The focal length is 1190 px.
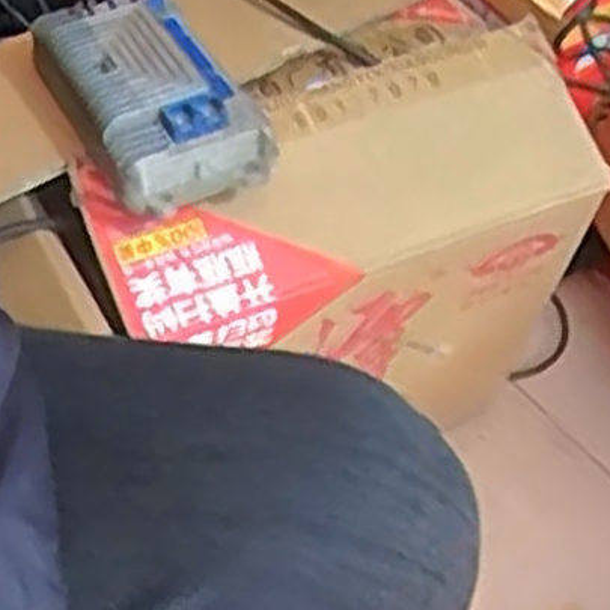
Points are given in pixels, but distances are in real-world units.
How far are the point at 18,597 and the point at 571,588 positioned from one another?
66.9 cm

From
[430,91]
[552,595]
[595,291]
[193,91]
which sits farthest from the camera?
[595,291]

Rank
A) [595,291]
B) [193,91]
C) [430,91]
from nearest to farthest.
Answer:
[193,91]
[430,91]
[595,291]

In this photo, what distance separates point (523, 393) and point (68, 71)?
1.597ft

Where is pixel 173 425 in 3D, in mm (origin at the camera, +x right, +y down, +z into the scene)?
(-37, 34, 341)

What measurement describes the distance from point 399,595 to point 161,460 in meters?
0.07

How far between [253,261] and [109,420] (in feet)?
1.03

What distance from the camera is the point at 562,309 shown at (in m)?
1.02

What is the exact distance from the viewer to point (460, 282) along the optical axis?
0.74 m

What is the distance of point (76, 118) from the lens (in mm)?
637

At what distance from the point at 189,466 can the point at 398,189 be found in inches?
16.14

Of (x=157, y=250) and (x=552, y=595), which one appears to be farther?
(x=552, y=595)

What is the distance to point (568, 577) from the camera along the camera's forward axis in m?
0.89

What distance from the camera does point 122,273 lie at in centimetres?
63.3

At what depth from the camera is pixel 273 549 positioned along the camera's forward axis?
32.4 centimetres

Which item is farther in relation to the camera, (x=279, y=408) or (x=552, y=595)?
(x=552, y=595)

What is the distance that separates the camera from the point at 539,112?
71.7cm

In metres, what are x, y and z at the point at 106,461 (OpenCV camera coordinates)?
(-0.055, 0.044, 0.332)

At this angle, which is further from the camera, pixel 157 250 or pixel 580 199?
pixel 580 199

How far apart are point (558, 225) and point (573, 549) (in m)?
0.29

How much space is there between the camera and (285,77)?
715 millimetres

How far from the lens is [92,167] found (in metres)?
0.64

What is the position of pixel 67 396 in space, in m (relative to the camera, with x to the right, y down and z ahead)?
(-0.068, 0.027, 0.341)
